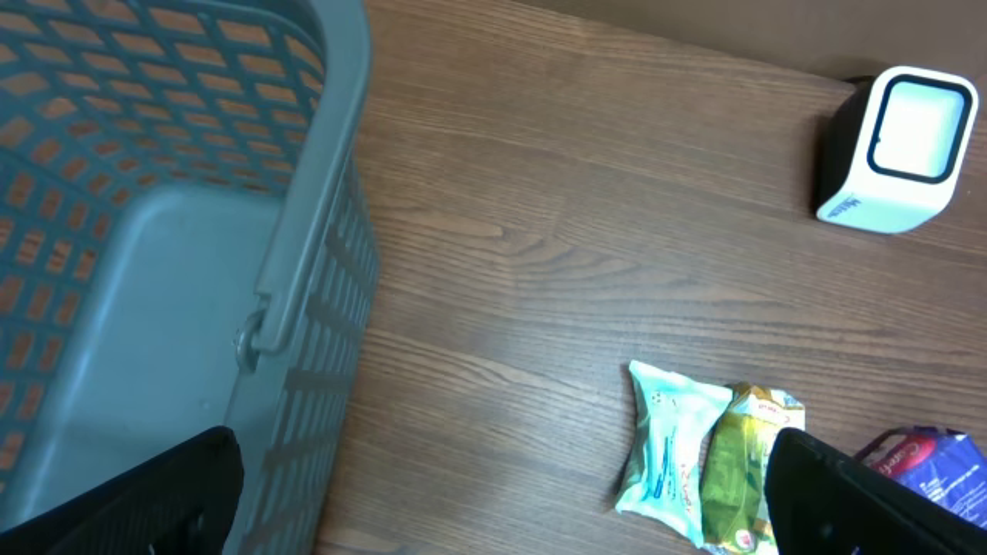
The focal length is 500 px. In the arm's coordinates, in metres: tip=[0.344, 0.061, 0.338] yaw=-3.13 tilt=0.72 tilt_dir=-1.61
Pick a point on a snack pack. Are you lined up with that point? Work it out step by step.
Snack pack: at (683, 403)
Going straight down, the gripper lands at: (477, 424)
Offset right in the image ≈ 0.171 m
Offset up in the image ≈ 0.019 m
Image right, in the arm's axes = (cos(yaw), sin(yaw)) = (cos(-3.13), sin(-3.13)) = (-1.000, -0.012)
Image up, in the arm's axes = (-sin(yaw), cos(yaw)) = (0.012, -1.000)
Move = offset right × image right + offset up × image up = 0.171 × (-1.000, -0.012) + 0.019 × (0.012, -1.000) = (-0.171, -0.021) m
Target = tip + move = (0.344, 0.061) + (-0.171, -0.021) = (0.173, 0.040) m
Length of the move = √((-0.171)² + (-0.021)²) = 0.172 m
Lined up (within 0.02 m)? 0.172 ≥ 0.02, so no
